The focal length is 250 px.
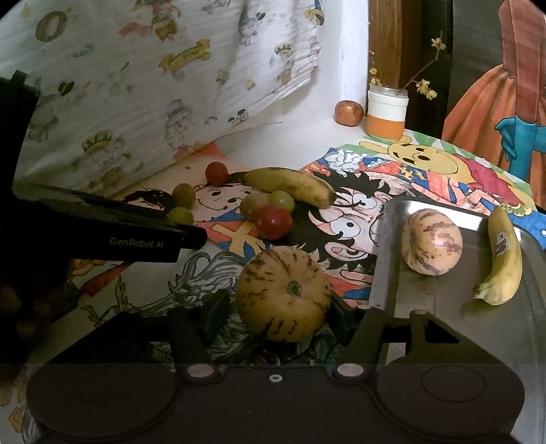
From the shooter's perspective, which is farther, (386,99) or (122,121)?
(386,99)

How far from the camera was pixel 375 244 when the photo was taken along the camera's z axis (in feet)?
0.710

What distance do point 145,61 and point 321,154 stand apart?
0.286m

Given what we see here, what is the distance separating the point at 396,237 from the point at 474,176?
29.7cm

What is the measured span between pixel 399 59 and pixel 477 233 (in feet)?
1.436

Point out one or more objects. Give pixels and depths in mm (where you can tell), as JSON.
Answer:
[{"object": "cartoon-print table cover", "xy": [341, 219], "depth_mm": 247}, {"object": "steel tray", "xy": [386, 246], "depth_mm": 196}, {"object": "stickered banana", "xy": [503, 261]}, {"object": "striped yellow melon", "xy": [284, 294], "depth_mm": 113}]

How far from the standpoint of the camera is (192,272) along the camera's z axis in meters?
0.187

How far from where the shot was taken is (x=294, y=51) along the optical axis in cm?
34.8

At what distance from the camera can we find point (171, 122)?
0.272m

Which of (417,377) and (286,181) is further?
(286,181)

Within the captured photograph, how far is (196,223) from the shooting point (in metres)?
0.241

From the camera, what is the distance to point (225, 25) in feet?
0.802

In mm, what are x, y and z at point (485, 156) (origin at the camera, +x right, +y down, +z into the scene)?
(614, -229, 530)

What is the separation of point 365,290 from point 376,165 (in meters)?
0.223

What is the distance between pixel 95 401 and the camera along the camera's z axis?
3.6 centimetres

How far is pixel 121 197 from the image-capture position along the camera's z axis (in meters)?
0.273

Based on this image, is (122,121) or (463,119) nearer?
(122,121)

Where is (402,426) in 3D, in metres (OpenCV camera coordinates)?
(0.025, 0.037, 0.034)
